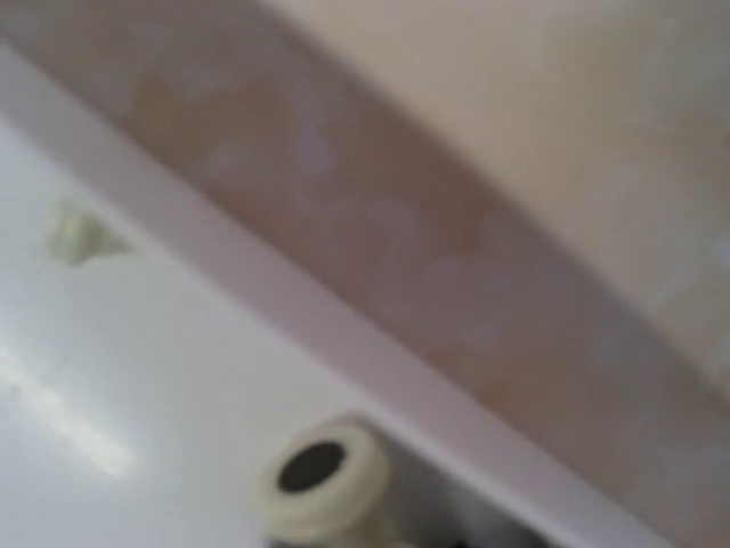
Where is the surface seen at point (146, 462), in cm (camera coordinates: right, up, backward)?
(-3.3, -3.0, -8.6)

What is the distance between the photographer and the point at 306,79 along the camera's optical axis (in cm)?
8.2

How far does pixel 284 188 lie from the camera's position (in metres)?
0.084

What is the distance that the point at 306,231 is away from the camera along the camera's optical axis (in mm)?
85

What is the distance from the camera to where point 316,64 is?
0.081m

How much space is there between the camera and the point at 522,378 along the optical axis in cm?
9.1

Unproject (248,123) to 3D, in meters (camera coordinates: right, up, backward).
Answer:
(-0.016, 0.022, -0.082)

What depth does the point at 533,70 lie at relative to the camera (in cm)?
8.3

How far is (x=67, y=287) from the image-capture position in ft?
0.263

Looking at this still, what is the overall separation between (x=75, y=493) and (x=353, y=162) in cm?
6.9

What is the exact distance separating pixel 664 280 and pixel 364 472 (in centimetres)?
5.8

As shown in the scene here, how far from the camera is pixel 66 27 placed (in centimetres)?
7.8

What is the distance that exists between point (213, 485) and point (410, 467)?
0.101 ft

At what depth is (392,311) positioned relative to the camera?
8.8 centimetres

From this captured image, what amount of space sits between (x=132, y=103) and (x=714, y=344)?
10.4 cm

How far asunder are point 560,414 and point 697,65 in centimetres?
6.2

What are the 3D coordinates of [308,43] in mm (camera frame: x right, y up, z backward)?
(-7, 33, -81)

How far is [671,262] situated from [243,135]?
0.071 metres
